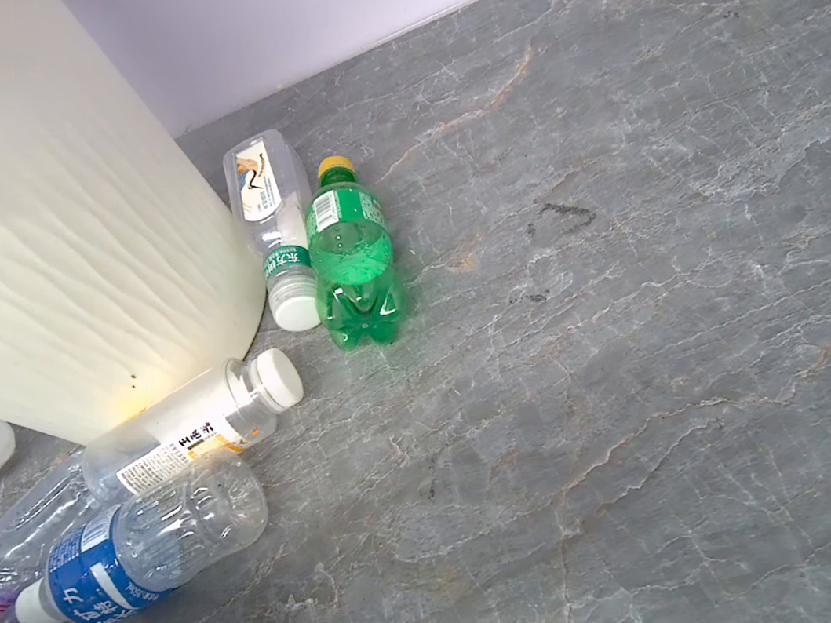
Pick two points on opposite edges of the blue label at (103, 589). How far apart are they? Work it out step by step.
Physical size ≈ 5.7 cm
Endpoints: (77, 532), (118, 621)
Apparent size = sqrt((118 - 77)^2 + (621 - 532)^2) = 98 px
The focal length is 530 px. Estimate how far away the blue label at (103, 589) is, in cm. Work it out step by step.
Depth = focal length * physical size / apparent size = 530 * 5.7 / 98 = 30.8 cm
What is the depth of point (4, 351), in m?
0.301
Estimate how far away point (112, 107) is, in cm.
31.7
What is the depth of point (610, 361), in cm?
32.7
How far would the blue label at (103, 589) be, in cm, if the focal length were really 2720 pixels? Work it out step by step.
Depth = focal length * physical size / apparent size = 2720 * 5.7 / 98 = 158.2 cm
